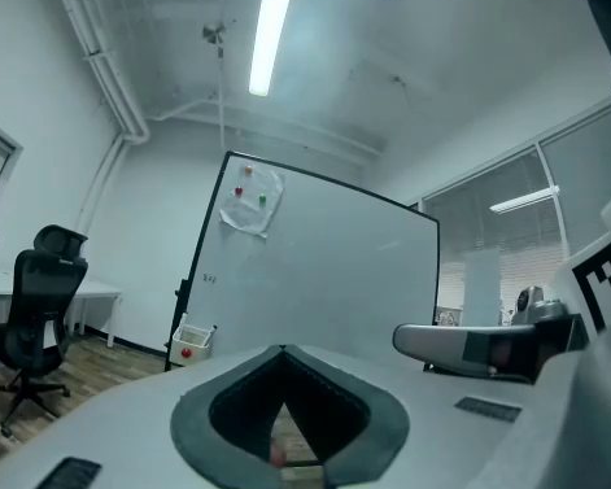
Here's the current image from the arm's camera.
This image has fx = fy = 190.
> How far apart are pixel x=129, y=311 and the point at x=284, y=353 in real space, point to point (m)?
Approx. 2.783 m.
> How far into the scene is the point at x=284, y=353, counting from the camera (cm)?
Approx. 9.7 cm.
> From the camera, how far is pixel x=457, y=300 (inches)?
Approx. 68.4 in.
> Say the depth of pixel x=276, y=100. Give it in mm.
Approx. 2324 mm.
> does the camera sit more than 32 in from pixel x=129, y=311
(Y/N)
Y.
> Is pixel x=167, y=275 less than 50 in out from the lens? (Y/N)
N.
